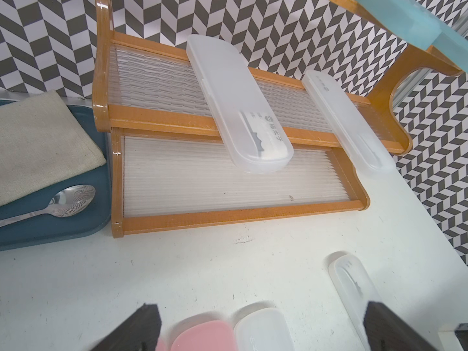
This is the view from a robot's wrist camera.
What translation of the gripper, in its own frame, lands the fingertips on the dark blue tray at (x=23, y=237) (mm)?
Move 265 millimetres left, 77 millimetres down and 138 millimetres forward.
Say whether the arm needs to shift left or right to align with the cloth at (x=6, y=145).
Hmm, left.
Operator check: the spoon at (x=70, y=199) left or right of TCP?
Left, judging by the image.
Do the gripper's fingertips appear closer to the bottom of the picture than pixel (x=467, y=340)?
No.
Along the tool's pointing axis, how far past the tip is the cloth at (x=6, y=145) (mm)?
Roughly 214 millimetres ahead of the tips.
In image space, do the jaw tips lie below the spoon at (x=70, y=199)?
Yes.
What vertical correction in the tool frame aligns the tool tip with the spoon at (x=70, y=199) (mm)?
For the arm to point straight at the spoon at (x=70, y=199), its up/down shift in the tool frame is 54 millimetres down.
